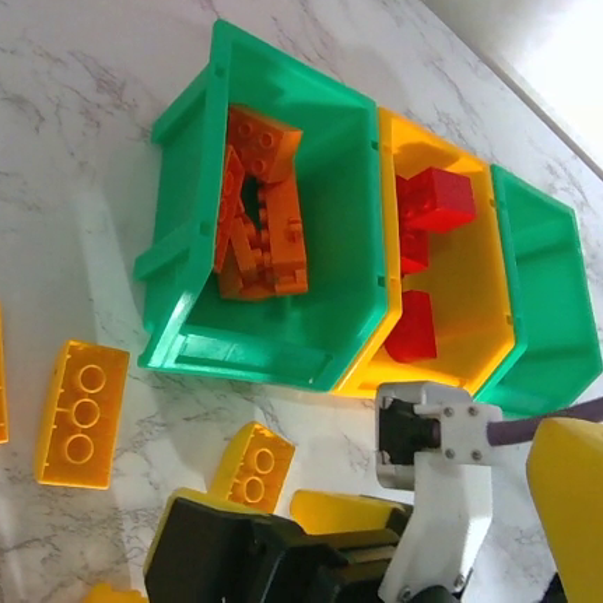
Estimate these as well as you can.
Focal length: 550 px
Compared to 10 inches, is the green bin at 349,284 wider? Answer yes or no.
no

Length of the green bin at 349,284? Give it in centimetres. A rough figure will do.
Roughly 18 centimetres.

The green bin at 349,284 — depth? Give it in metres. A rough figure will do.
0.32 metres or so.

